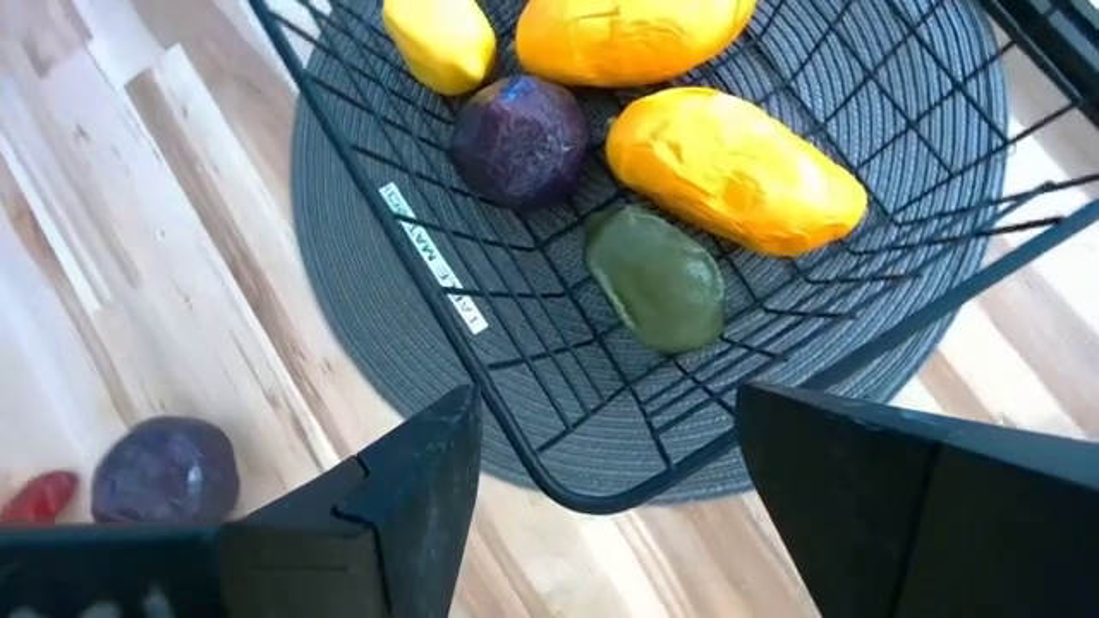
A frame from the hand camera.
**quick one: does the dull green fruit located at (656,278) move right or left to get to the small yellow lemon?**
left

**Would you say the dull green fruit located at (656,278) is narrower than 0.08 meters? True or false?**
true

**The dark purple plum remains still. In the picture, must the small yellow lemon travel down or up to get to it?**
down

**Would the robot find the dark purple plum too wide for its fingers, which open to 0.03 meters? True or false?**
true

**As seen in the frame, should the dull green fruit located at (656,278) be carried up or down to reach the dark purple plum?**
up

